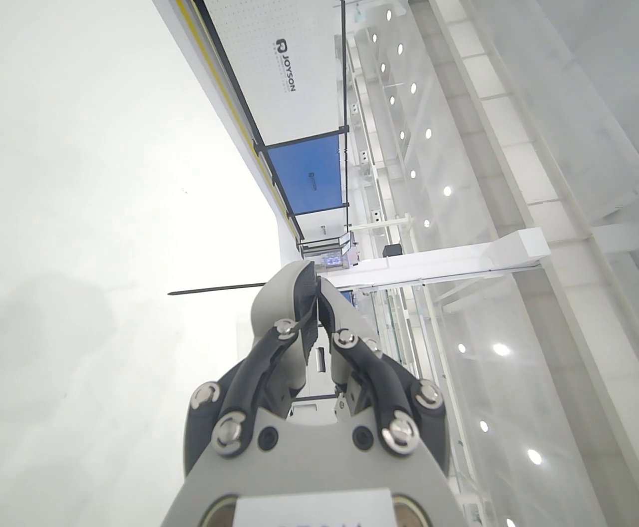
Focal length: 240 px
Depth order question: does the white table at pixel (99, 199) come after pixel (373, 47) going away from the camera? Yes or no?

No.

